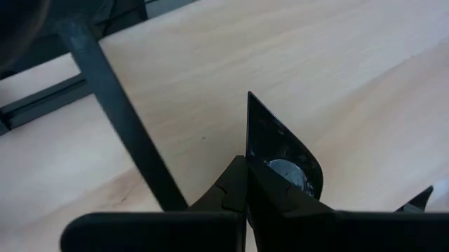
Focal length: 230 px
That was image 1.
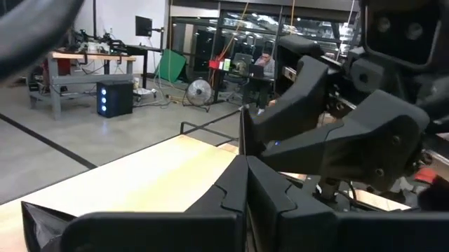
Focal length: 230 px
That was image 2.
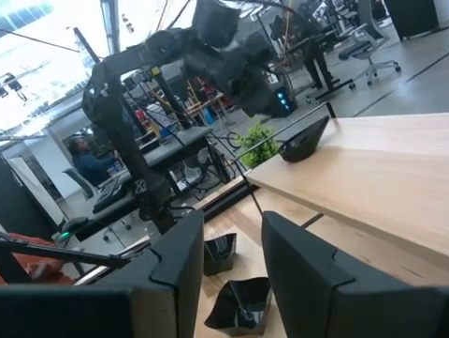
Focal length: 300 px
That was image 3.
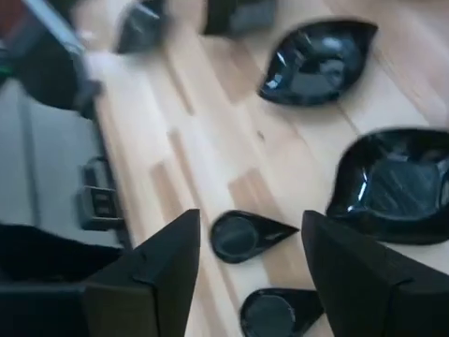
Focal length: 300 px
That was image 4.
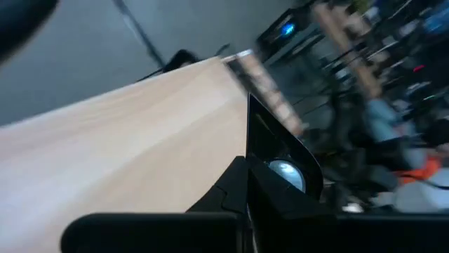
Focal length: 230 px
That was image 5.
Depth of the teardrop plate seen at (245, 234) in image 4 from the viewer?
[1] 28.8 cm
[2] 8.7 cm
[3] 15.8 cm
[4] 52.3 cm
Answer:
[1]
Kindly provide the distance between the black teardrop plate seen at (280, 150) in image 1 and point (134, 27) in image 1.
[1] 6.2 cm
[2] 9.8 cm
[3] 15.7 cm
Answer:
[2]
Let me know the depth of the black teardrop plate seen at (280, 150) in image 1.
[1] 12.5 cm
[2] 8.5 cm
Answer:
[1]
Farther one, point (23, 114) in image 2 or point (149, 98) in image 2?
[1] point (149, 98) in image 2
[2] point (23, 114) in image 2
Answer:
[1]
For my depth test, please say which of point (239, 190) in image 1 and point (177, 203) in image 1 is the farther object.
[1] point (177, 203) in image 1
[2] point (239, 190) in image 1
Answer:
[1]
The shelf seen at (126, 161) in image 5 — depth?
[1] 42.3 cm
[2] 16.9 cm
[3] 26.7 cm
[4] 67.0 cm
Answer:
[3]
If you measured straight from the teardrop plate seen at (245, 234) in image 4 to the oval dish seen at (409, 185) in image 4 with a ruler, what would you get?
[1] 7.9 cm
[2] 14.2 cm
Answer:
[2]
